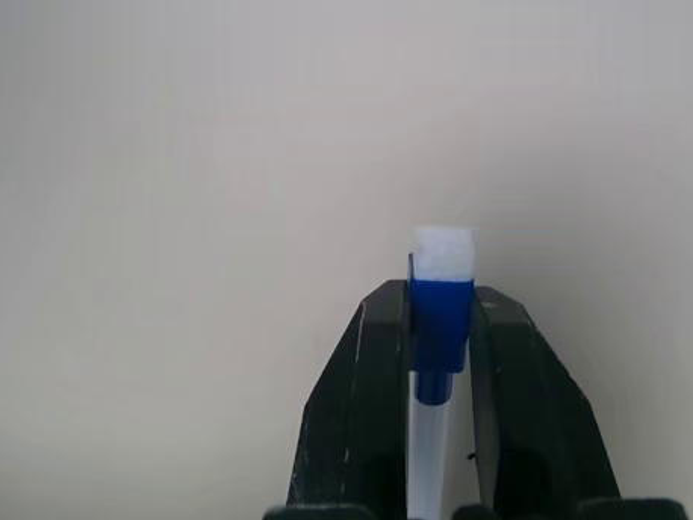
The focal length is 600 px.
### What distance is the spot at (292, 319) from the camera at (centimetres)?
20 centimetres

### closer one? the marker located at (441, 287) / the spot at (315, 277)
the marker located at (441, 287)

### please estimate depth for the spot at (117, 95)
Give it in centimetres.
19 centimetres

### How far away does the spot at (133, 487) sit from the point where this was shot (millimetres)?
217 millimetres

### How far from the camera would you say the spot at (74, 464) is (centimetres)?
22 centimetres

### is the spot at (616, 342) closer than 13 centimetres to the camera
no

